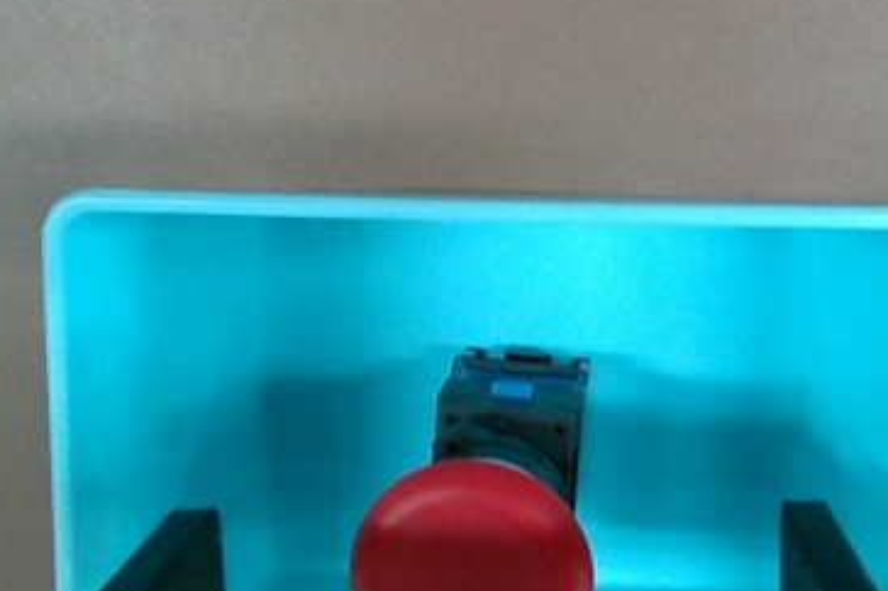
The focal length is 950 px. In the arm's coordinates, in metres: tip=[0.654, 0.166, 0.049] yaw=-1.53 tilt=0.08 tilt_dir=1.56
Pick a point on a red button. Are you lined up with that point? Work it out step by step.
Red button: pixel (474, 577)
Where the gripper would land: (506, 527)
Offset right in the image: about -0.002 m
Offset up in the image: about 0.000 m
Image right, in the arm's axes = (cos(yaw), sin(yaw)) = (cos(-1.53), sin(-1.53)) = (0.041, -0.999)
Image up, in the arm's axes = (-sin(yaw), cos(yaw)) = (0.999, 0.041)
Move = offset right * image right + offset up * image up = -0.002 * (0.041, -0.999) + 0.000 * (0.999, 0.041) = (0.000, 0.002) m
New position = tip + move = (0.654, 0.166) + (0.000, 0.002) = (0.654, 0.168) m
Length of the move = sqrt(0.000^2 + 0.002^2) = 0.002 m
Lined up (within 0.02 m)? 0.002 < 0.02, so yes
